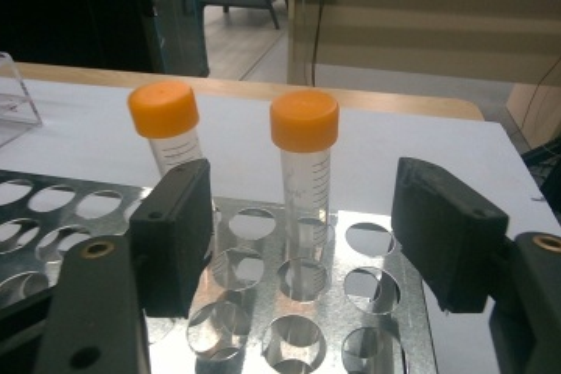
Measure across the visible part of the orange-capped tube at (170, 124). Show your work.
True size ≈ 1.9 cm
Edges: (141, 134), (198, 115)
Apparent size = sqrt((198 - 141)^2 + (134 - 115)^2) = 60 px
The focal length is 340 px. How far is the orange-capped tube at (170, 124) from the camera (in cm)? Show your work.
Distance = focal length * true size / apparent size = 340 * 1.9 / 60 = 10.8 cm
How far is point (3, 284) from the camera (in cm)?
11.7
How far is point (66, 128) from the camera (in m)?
0.35
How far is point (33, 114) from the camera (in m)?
0.37
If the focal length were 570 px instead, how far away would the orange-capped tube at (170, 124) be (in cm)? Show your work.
Distance = focal length * true size / apparent size = 570 * 1.9 / 60 = 18.1 cm
